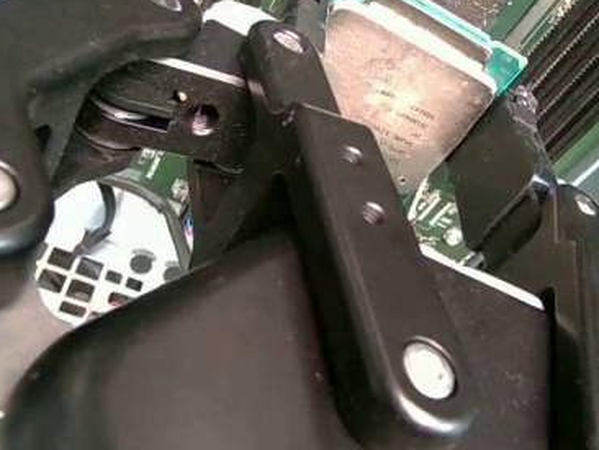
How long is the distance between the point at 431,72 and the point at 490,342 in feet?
0.246

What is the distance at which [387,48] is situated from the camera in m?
0.139

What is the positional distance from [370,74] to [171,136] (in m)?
0.053

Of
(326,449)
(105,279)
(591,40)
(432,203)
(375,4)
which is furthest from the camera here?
(105,279)

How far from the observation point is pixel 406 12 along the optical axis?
0.138 meters

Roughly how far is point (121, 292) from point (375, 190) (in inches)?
9.78

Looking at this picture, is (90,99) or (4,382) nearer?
(4,382)

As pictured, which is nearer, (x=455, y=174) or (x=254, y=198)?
(x=254, y=198)

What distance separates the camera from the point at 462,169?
153 millimetres

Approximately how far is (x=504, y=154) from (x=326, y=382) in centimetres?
8.9

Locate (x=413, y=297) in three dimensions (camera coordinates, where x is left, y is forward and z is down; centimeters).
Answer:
(-1.3, 7.4, 0.8)

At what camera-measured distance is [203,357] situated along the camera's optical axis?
0.214ft

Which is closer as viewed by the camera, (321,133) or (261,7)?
(321,133)

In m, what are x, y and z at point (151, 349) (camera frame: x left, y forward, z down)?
(0.014, 0.063, 0.012)

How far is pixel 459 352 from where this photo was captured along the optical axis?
0.233ft

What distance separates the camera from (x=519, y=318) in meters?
0.093

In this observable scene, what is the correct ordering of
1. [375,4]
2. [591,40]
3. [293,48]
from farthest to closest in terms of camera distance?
1. [591,40]
2. [375,4]
3. [293,48]

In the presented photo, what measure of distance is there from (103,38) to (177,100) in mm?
20

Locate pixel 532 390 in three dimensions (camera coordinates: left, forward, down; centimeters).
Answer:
(-3.1, 8.3, 2.2)

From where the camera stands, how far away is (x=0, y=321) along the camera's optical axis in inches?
2.68

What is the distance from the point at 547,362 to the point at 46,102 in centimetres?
7.4

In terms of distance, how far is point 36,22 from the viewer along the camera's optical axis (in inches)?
3.41

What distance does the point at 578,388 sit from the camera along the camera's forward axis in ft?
0.259
